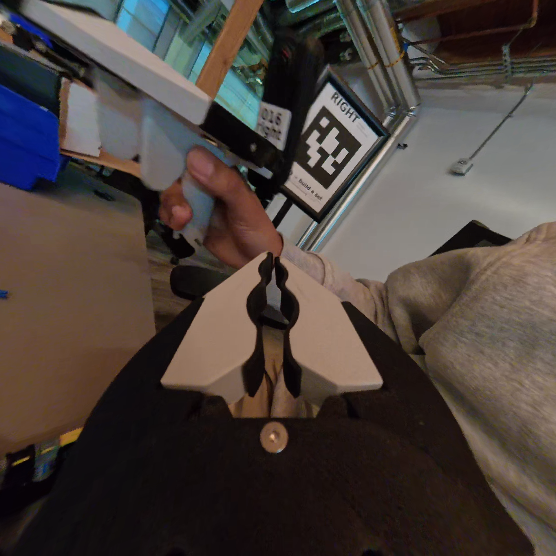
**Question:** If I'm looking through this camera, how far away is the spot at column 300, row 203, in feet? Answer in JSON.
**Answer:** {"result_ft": 2.3}

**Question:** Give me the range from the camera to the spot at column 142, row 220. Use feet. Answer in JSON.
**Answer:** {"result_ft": 1.4}

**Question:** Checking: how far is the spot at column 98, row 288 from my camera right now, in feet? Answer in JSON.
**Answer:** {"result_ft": 0.8}

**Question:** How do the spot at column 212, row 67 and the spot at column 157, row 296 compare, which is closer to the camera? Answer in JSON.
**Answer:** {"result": "spot at column 157, row 296"}

